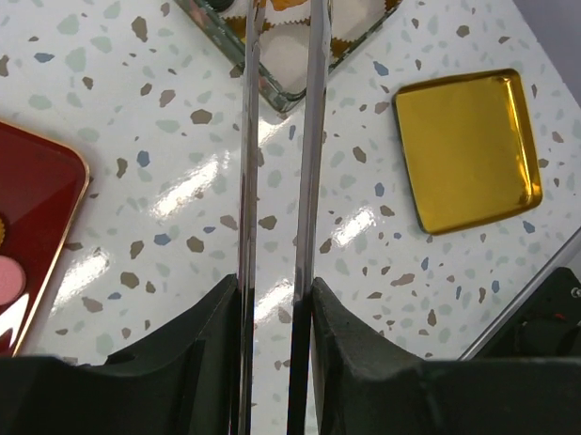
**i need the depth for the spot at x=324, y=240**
Approx. 15.8 in.

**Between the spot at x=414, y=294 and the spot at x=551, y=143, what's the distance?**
Approx. 10.8 in.

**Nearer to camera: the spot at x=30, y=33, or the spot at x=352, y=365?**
The spot at x=352, y=365.

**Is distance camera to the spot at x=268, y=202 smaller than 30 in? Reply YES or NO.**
YES.

